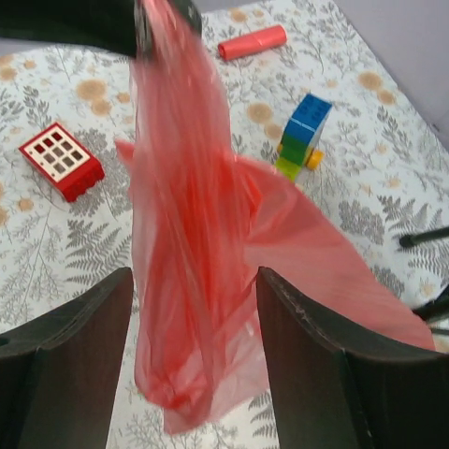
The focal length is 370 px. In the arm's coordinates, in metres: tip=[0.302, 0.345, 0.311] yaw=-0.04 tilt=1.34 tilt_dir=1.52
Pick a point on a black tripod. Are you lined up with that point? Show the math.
Black tripod: at (447, 306)
Spot straight below the gripper: (194, 275)
Offset right in the image ≈ 0.194 m
Offset up in the image ≈ 0.021 m (measured in the arm's xy plane; from this camera angle, the point appears below the landing spot)
Image right, in the arm's axes = (cos(yaw), sin(yaw)) = (cos(-0.04), sin(-0.04)) = (0.999, -0.040)
Image up, in the arm's axes = (-sin(yaw), cos(yaw)) = (0.040, 0.999)
Move = offset right × image right + offset up × image up = 0.194 × (0.999, -0.040) + 0.021 × (0.040, 0.999) = (0.195, 0.013) m
Goal = tip + move = (0.302, 0.345) + (0.195, 0.013) = (0.497, 0.358) m
Length of the move = √(0.195² + 0.013²) = 0.195 m
Lined up (within 0.02 m)? 0.195 ≥ 0.02, so no
